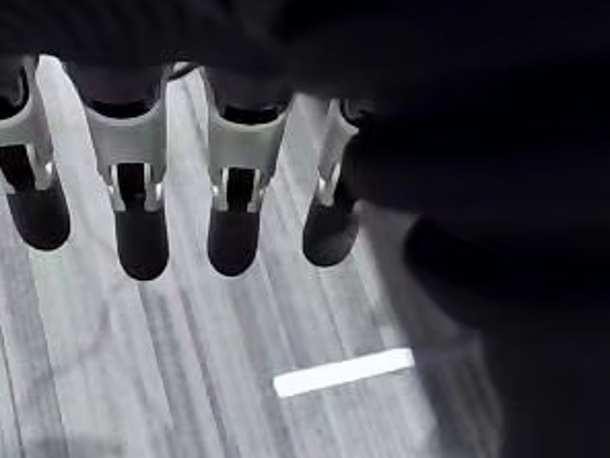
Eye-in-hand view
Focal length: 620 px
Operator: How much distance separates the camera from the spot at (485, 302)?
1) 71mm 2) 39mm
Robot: 1)
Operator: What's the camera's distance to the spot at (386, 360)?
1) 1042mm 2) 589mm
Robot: 2)
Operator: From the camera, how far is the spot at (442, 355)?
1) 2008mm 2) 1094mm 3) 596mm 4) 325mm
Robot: 3)
